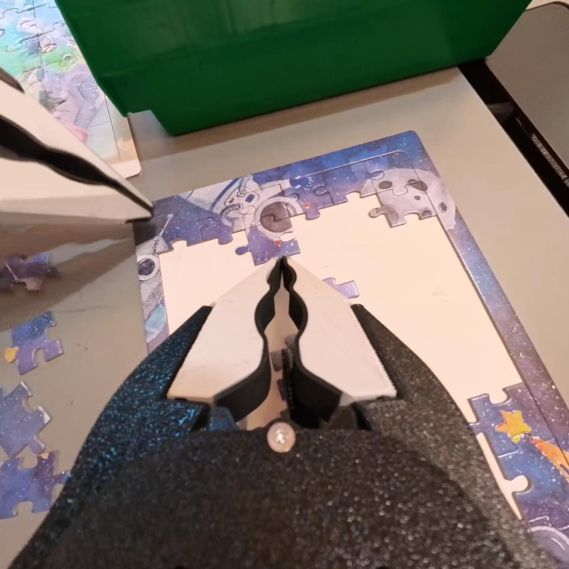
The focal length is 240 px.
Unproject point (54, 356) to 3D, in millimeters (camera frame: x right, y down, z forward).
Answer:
(-144, 45, 149)

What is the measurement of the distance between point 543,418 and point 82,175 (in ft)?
0.89

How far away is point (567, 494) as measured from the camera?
117 mm

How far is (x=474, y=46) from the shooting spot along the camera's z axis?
179 millimetres

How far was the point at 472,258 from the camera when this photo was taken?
0.496 feet

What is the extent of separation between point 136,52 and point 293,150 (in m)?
0.10

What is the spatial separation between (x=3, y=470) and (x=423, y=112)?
35.8cm

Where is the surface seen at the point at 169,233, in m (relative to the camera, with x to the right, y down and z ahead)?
(-0.081, -0.036, 0.169)

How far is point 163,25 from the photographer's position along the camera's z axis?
0.12 m

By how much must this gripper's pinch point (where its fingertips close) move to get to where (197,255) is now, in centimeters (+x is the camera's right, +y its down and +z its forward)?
(-5.8, -0.5, 1.1)

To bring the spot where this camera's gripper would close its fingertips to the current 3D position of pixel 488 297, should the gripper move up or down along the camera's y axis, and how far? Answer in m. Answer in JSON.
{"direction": "down", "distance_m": 0.023}

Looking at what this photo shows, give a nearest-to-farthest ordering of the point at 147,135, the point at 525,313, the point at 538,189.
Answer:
the point at 525,313
the point at 538,189
the point at 147,135

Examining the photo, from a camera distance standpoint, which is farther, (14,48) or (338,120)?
(14,48)

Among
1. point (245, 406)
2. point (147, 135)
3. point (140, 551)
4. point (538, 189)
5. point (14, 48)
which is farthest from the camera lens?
point (14, 48)

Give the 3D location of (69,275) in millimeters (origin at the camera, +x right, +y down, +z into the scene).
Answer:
(-148, -6, 164)

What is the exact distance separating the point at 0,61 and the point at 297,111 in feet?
0.94

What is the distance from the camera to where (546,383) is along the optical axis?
130 mm

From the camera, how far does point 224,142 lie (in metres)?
0.19

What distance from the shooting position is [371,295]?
14.9 cm

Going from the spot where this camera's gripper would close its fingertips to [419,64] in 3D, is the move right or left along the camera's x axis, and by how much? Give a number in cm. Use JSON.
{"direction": "right", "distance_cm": 10.4}

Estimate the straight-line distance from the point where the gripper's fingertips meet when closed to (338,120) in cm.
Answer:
12.6

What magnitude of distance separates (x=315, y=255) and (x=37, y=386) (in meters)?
0.19

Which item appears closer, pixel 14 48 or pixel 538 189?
pixel 538 189

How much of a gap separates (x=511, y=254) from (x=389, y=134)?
11.7 centimetres

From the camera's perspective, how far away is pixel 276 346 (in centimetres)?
14.4

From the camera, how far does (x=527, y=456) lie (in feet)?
0.40

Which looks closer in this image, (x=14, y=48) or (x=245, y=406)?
(x=245, y=406)
